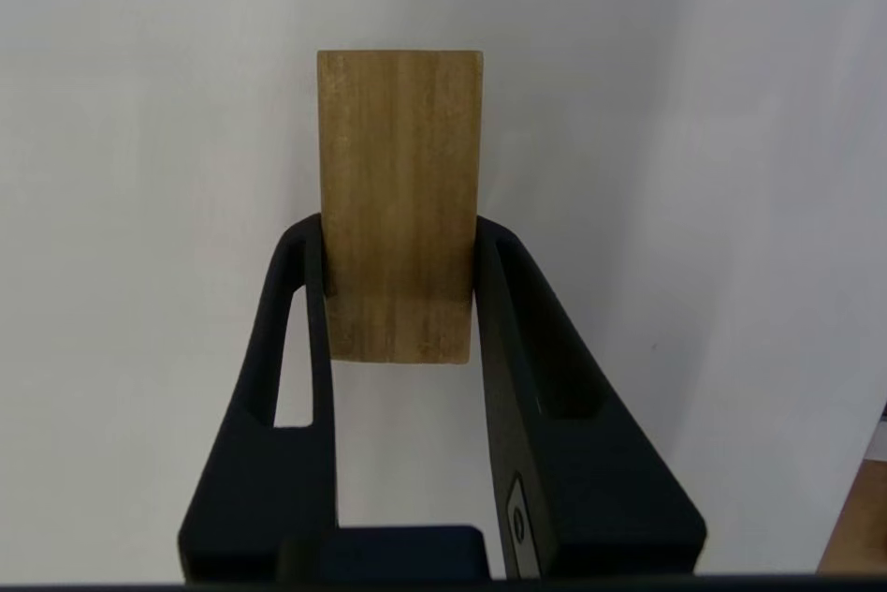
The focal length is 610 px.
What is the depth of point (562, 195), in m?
0.144
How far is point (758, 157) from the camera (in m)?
0.139
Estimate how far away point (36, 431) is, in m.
0.172
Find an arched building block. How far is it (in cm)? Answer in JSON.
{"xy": [399, 199], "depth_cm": 10.7}
